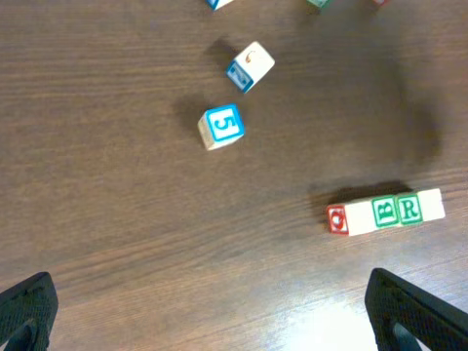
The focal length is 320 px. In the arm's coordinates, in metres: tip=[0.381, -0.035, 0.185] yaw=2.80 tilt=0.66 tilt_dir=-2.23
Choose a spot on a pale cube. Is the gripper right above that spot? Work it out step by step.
Pale cube: at (251, 66)
Spot straight below the gripper: (160, 249)
Gap right in the picture ≈ 0.077 m
Gap up in the picture ≈ 0.169 m
Picture right, in the arm's axes = (cos(yaw), sin(yaw)) = (cos(2.80), sin(2.80)) = (-0.942, 0.335)
Picture up, in the arm's axes = (-sin(yaw), cos(yaw)) = (-0.335, -0.942)
Move = gap right * picture right + gap up * picture up = 0.077 * (-0.942, 0.335) + 0.169 * (-0.335, -0.942) = (-0.129, -0.133) m
Goal = tip + move = (0.381, -0.035) + (-0.129, -0.133) = (0.252, -0.168) m
Length of the move = sqrt((-0.129)^2 + (-0.133)^2) = 0.185 m
Lined up (within 0.02 m)? 0.185 >= 0.02, so no
